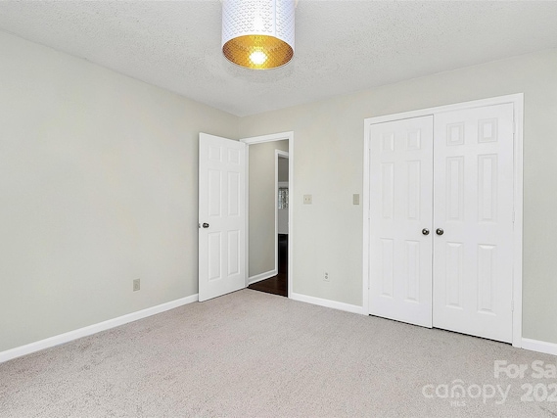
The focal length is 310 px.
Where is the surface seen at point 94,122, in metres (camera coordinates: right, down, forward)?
(-1.69, -0.79, 2.87)

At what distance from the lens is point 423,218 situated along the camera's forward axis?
3.02m

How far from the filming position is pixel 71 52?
2.65 m

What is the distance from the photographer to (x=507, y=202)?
261 centimetres

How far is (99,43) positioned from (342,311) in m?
3.43

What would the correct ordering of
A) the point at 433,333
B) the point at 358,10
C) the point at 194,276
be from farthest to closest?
the point at 194,276
the point at 433,333
the point at 358,10

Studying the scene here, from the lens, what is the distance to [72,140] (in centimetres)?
272

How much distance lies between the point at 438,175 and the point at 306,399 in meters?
2.25

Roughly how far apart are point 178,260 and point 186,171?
3.50ft

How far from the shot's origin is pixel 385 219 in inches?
128

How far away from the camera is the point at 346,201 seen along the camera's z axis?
3521 millimetres

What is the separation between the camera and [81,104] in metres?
2.77

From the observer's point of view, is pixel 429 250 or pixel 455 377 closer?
pixel 455 377

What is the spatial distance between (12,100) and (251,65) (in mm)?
1895

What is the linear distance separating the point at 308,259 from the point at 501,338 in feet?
6.57

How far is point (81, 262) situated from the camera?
9.15 feet

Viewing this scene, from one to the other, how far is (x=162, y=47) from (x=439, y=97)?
254 centimetres

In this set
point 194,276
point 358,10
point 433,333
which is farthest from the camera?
point 194,276

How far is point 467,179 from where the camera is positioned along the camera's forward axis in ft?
9.11

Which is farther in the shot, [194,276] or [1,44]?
[194,276]

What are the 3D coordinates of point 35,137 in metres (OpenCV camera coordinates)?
(-1.94, -0.57, 2.50)

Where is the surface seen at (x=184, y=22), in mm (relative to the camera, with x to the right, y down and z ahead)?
(-656, -1307, 2172)

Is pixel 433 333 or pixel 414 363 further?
pixel 433 333
